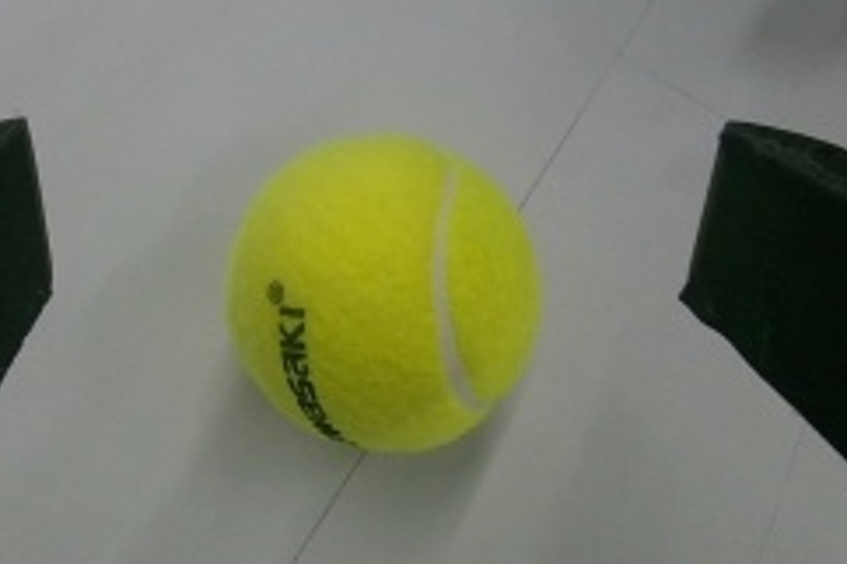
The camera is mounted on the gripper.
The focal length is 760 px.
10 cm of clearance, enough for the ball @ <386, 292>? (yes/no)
yes

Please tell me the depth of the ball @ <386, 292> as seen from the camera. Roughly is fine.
~13 cm

